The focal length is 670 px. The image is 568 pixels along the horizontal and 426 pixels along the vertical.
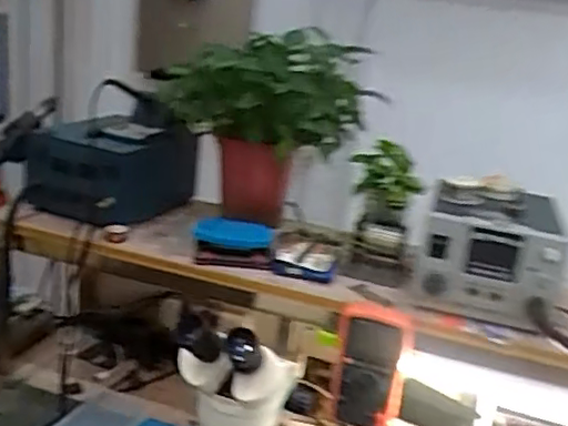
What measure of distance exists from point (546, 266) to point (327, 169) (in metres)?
0.47

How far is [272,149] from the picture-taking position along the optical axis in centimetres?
115.8

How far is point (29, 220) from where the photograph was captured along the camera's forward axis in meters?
1.06

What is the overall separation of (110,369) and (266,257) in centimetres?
44.4

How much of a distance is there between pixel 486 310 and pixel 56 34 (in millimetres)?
1693

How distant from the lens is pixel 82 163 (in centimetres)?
105.3

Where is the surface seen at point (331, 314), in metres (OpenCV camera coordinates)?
(0.067, 0.144, 0.948)

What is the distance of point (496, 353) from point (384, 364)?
151 mm

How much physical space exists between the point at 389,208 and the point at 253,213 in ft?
0.85

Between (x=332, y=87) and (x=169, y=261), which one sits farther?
(x=332, y=87)

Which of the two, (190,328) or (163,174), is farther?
(163,174)

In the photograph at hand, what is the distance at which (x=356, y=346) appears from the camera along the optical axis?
90.3cm

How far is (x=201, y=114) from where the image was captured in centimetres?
109.2

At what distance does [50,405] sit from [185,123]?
21.06 inches

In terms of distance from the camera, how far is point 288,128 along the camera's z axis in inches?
41.60

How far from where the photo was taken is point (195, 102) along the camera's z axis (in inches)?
42.64

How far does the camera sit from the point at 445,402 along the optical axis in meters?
1.06

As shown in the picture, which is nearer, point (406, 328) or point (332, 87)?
point (406, 328)

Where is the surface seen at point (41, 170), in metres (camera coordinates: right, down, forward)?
(-0.396, -0.070, 1.100)

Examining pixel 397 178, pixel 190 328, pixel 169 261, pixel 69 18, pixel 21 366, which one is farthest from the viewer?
pixel 69 18

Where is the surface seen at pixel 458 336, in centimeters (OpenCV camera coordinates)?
(23.7, 16.8, 90.3)

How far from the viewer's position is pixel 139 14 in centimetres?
213.8

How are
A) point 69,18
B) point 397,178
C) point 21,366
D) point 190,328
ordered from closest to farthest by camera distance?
point 190,328, point 397,178, point 21,366, point 69,18
